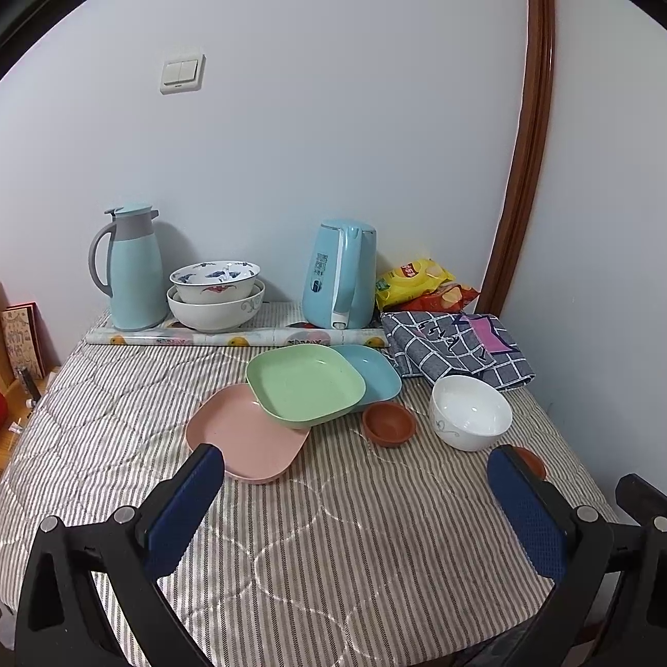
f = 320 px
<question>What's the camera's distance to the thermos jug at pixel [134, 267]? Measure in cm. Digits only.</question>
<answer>46.0</answer>
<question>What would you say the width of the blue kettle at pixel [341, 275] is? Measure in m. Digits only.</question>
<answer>0.132</answer>
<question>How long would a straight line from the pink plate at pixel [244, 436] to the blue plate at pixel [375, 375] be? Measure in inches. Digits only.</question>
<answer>9.1</answer>
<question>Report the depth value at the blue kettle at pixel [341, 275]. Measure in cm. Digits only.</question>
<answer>49.9</answer>
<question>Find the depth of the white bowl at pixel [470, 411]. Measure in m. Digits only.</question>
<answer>0.447</answer>
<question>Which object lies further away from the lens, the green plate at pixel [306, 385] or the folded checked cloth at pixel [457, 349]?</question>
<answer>folded checked cloth</answer>
